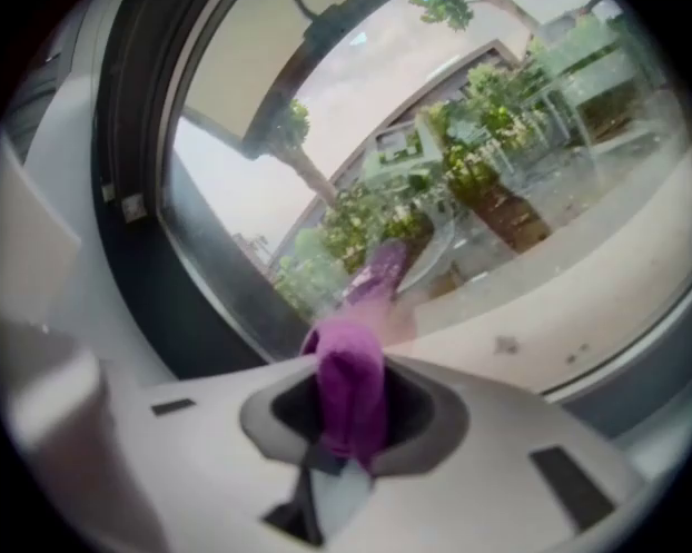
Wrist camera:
Q: Where in the image can you see the cloth? It may not be in the frame, in which case answer 'NOT_FOUND'.
A: (349, 386)
Q: Depth comparison between the spot at pixel (241, 404) and the spot at pixel (395, 397): which is farther?
A: the spot at pixel (395, 397)
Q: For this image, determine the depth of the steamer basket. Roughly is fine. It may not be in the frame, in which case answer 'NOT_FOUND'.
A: NOT_FOUND
